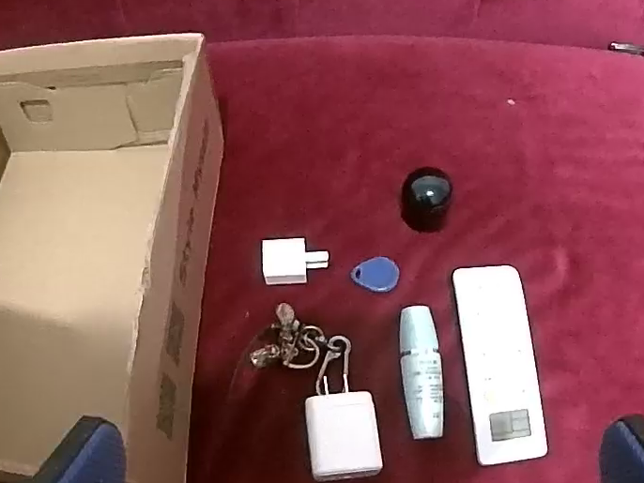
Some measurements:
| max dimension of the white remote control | 5 in |
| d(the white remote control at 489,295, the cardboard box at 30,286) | 14 in |
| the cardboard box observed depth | 16 in |
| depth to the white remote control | 15 in |
